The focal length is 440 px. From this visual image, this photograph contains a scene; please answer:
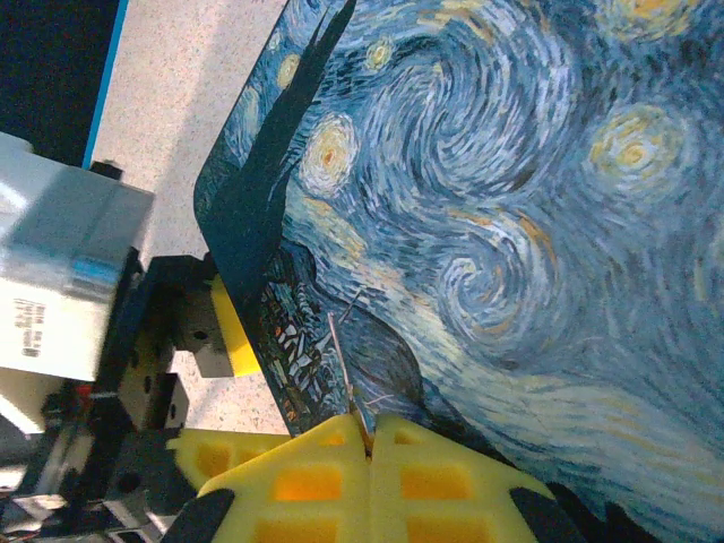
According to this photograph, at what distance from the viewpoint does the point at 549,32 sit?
0.272 ft

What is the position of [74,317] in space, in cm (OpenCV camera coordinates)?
(-7.0, 1.0, 10.6)

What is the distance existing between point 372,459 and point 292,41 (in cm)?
12.9

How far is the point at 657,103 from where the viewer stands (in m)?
0.070

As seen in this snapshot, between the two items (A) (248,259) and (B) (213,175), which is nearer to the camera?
(A) (248,259)

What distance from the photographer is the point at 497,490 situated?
0.205 ft

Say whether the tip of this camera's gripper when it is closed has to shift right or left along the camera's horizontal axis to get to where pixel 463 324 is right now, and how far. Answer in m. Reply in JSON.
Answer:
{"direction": "right", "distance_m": 0.019}

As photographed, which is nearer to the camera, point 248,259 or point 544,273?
point 544,273

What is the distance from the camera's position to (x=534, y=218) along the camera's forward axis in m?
0.082

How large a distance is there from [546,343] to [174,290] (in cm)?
14.4

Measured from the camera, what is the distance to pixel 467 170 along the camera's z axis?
0.092m

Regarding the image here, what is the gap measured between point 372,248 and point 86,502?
0.118 m

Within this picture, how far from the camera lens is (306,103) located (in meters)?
0.133

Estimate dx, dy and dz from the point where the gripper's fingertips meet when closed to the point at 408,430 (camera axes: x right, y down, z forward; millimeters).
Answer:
(7, -6, -10)

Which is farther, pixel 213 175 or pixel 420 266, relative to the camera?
pixel 213 175

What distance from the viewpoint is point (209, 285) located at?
0.177 m

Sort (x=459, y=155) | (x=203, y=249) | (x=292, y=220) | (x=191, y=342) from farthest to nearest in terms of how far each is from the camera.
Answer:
(x=203, y=249) → (x=191, y=342) → (x=292, y=220) → (x=459, y=155)

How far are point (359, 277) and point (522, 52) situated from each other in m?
0.060

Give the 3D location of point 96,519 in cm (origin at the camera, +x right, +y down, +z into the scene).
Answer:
(-8.0, 7.3, 13.1)

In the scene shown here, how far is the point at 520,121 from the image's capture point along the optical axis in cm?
8.5

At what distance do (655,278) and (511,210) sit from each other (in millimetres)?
27

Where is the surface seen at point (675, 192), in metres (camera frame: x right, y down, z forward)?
(0.048, -0.013, 0.067)

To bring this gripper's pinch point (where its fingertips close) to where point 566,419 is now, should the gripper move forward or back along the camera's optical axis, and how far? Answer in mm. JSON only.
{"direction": "back", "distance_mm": 19}

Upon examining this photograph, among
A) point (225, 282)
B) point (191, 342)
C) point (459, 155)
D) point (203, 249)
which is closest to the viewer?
point (459, 155)

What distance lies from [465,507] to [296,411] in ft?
0.232

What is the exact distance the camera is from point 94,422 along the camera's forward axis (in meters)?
0.139

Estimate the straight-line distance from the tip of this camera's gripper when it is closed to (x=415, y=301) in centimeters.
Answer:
3.1
